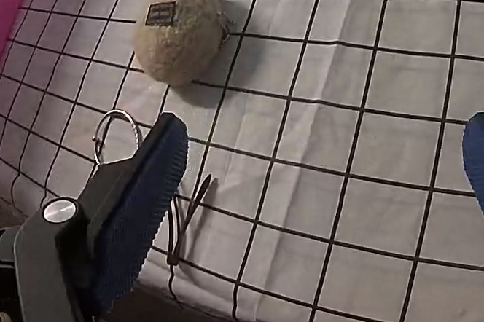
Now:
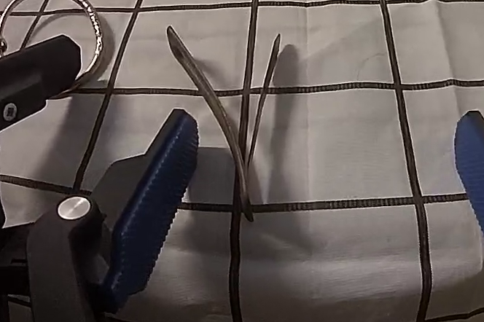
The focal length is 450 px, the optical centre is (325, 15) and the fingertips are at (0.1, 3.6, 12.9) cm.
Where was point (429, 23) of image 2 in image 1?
[290, 184]
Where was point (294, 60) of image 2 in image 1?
[215, 189]
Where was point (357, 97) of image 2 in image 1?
[235, 223]
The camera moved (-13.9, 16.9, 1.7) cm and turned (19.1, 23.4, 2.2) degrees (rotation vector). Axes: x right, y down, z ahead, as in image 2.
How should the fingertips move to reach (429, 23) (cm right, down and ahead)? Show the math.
In image 1: (290, 184)
Lens distortion: small
Corrected for the turn = (290, 184) rotated by (-19.1, -23.4, -2.2) degrees = (64, 441)
Disparity in y = 441 - 23 = 418 px
Pixels from centre = 441 - 15 = 426 px
Depth = (focal length * move down - pixels from centre * move ahead) / disparity = (450 * 16.9 - 426 * 1.7) / 418 = (7605 - 724.2) / 418 = 6880.8 / 418 = 16.5 cm
Right of the camera = (x - centre x) * depth / focal length = (429 - 325) * 16.5 / 450 = 3.8 cm
Down from the camera = (y - centre y) * depth / focal length = (23 - 15) * 16.5 / 450 = 0.3 cm
From the fingertips = (right, down, depth) - fingertips = (3.8, 0.3, 16.5) - (0.1, 3.6, 12.9) = (3.7, -3.3, 3.6) cm
Between the fingers? no
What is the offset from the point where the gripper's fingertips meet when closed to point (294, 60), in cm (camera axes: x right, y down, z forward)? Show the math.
In image 1: (215, 189)
Lens distortion: too large to triangulate
Depth: about 14.5 cm
Right of the camera = (x - centre x) * depth / focal length = (294 - 325) * 14.5 / 450 = -1.0 cm
Down from the camera = (y - centre y) * depth / focal length = (60 - 15) * 14.5 / 450 = 1.4 cm
From the fingertips = (right, down, depth) - fingertips = (-1.0, 1.4, 14.5) - (0.1, 3.6, 12.9) = (-1.1, -2.2, 1.6) cm
Between the fingers? no
